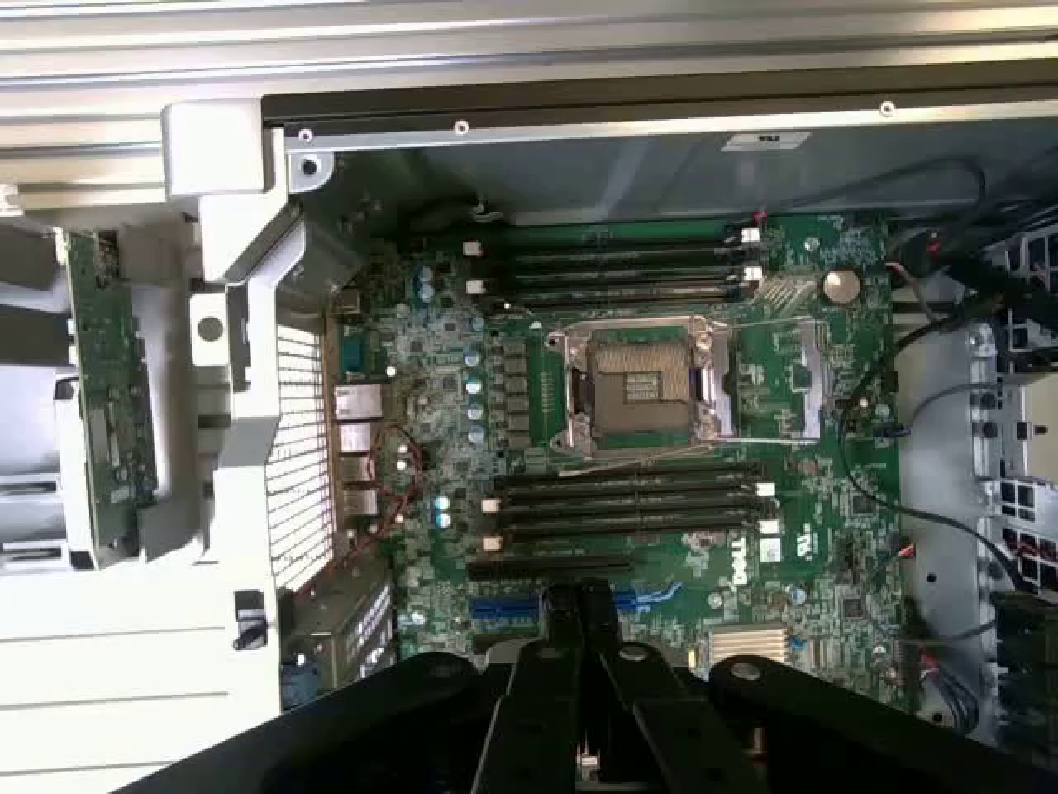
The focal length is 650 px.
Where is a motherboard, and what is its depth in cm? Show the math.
Pixel: (571, 401)
Edge pixels: (343, 479), (839, 462)
Size in pixels = sqrt((839 - 343)^2 + (479 - 462)^2) = 496 px
Physical size: about 27.0 cm
Distance = focal length * physical size / size in pixels = 650 * 27.0 / 496 = 35.4 cm
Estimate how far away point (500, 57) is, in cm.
37.2
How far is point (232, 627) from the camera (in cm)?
21.0
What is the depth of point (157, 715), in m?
0.380
